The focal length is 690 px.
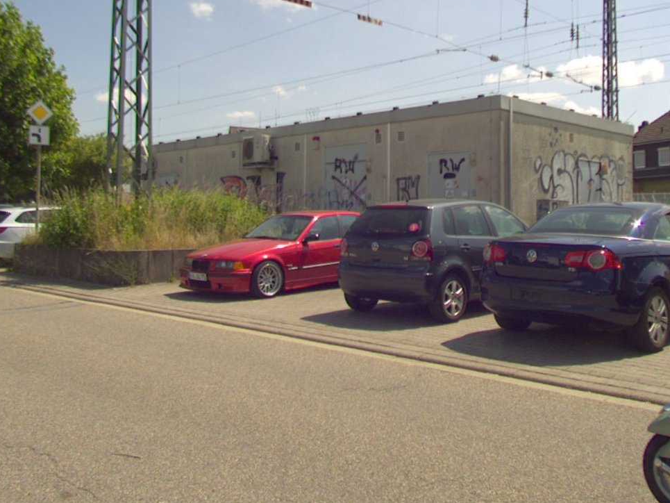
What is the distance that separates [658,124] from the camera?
139ft

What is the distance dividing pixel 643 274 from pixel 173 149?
752 inches

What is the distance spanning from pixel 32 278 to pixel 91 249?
78.3 inches

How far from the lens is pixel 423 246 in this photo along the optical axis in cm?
809

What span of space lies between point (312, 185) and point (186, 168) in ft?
20.6

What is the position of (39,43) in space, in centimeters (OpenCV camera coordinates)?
(-1105, -759, 2589)

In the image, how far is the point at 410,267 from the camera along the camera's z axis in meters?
8.08

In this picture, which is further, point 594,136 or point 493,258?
point 594,136

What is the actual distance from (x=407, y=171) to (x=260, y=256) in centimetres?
584

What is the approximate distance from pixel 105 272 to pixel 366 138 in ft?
22.8

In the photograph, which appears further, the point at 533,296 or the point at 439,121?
the point at 439,121

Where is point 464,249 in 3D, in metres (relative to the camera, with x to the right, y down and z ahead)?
(1.36, -0.03, 7.22)

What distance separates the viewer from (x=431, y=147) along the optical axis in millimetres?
14978

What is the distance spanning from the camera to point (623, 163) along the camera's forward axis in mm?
17505

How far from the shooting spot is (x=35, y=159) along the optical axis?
993 inches

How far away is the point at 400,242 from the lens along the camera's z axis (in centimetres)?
815

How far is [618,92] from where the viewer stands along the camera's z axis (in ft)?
97.0

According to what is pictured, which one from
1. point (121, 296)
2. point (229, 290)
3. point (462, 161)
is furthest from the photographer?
point (462, 161)

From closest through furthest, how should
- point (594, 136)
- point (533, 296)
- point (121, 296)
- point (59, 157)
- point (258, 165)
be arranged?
point (533, 296), point (121, 296), point (594, 136), point (258, 165), point (59, 157)

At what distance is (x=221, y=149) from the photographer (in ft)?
68.9

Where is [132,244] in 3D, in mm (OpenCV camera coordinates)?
(-3581, -125, 12523)

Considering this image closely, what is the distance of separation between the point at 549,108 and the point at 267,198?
8165 mm

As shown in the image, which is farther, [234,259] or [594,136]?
[594,136]
